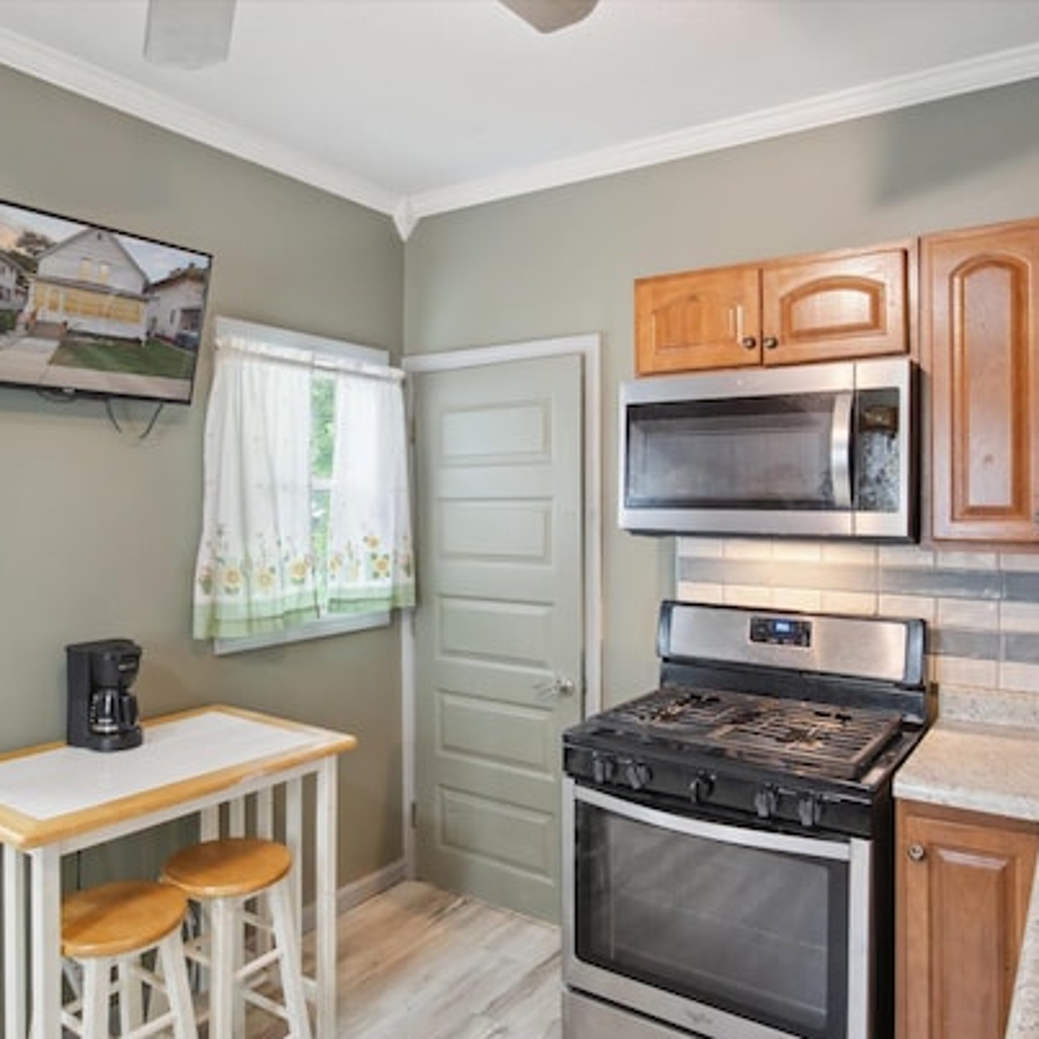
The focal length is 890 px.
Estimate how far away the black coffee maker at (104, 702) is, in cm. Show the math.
Endpoints: (104, 639), (104, 752)
Physical size ≈ 29.1 cm
Apparent size = 752 − 639 = 113 px
Distance = focal length × physical size ÷ apparent size = 890 × 29.1 ÷ 113 = 229.2 cm
